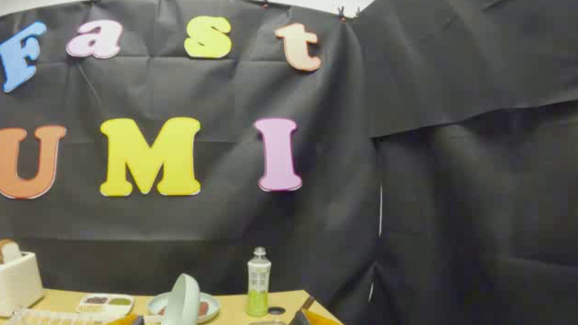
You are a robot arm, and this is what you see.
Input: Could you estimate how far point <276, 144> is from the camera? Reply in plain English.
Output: The z-distance from the camera to point <276, 144> is 43.1 inches.
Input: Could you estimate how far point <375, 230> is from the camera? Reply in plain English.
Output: The z-distance from the camera to point <375, 230> is 44.8 inches.
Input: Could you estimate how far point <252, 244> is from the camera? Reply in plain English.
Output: The z-distance from the camera to point <252, 244> is 39.5 inches.
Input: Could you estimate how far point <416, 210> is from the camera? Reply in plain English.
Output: The z-distance from the camera to point <416, 210> is 38.2 inches.
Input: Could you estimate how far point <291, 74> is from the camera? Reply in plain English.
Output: The z-distance from the camera to point <291, 74> is 46.6 inches.
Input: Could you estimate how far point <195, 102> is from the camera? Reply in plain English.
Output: The z-distance from the camera to point <195, 102> is 40.5 inches.
